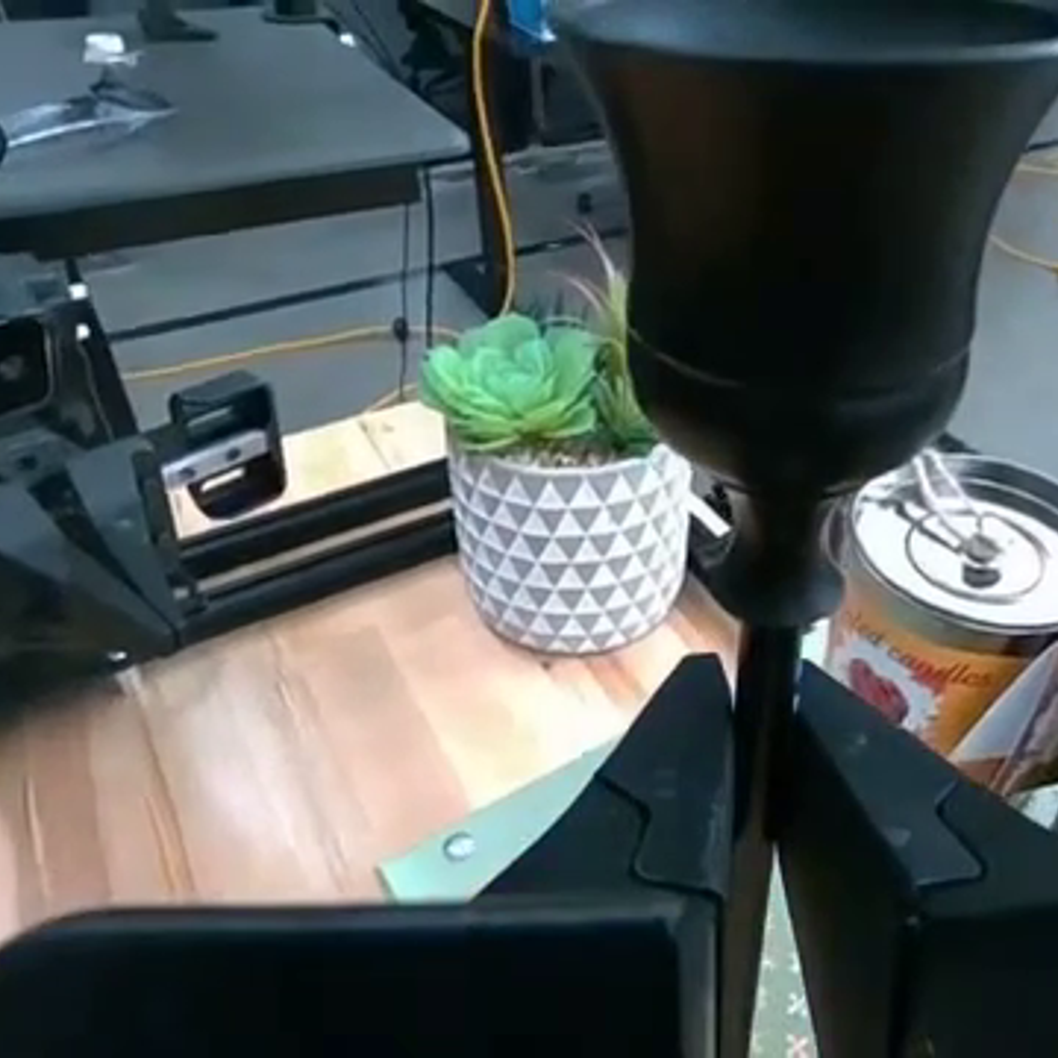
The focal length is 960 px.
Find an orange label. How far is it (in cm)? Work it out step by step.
Location: (924, 680)
Opposite edges: (829, 645), (988, 707)
Size in pixels = sqrt((988 - 829)^2 + (707 - 645)^2) = 171 px
True size: about 5.0 cm
Distance from the camera = focal length * true size / size in pixels = 960 * 5.0 / 171 = 28.1 cm
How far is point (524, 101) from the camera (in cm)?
310.2
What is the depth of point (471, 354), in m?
0.502
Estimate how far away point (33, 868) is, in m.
0.432
